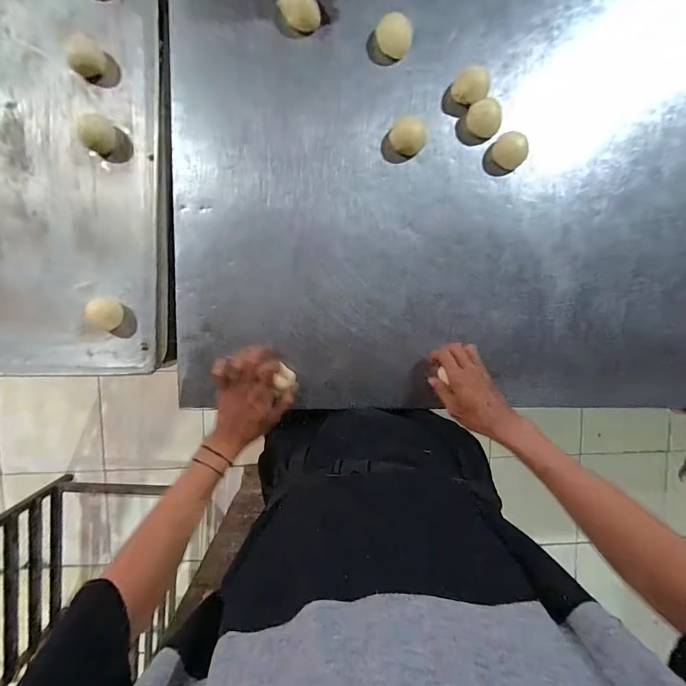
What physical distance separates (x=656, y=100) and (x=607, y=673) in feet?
2.536

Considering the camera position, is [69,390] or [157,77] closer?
[157,77]

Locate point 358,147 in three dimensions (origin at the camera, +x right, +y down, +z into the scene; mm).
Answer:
(24, -307, 541)

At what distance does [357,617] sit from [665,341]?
2.232 ft

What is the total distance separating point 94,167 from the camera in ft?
1.784

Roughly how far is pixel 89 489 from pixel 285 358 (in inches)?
53.10

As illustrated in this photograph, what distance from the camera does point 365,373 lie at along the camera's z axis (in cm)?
56.2

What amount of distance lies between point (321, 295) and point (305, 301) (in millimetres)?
28

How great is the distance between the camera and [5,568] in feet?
3.624

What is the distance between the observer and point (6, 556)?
3.627 feet

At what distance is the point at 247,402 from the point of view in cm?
51.4

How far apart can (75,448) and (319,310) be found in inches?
55.32

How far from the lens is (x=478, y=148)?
1.806 feet

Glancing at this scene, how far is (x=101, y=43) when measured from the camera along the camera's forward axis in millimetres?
529

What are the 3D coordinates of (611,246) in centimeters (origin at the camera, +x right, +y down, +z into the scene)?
(44.3, -16.0, 56.8)

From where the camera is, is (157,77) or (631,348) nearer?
(157,77)

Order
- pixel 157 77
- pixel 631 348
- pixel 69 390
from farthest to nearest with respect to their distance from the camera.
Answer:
1. pixel 69 390
2. pixel 631 348
3. pixel 157 77

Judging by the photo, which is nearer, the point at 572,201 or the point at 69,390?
the point at 572,201

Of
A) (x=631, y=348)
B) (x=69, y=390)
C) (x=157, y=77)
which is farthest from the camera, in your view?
(x=69, y=390)

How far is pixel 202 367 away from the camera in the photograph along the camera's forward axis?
552mm

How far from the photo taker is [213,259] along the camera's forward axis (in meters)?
0.542

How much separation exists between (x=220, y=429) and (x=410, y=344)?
1.062 feet

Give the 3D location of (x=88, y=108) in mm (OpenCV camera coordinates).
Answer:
(-399, -367, 540)
